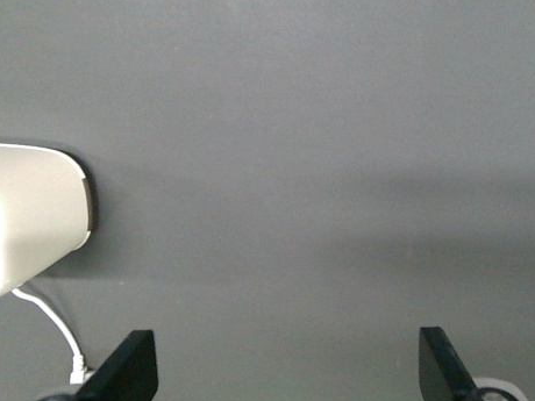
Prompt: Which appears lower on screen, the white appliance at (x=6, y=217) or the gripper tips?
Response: The gripper tips

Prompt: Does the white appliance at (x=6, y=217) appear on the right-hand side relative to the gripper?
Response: No

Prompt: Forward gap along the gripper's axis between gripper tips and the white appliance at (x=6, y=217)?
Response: 264 mm

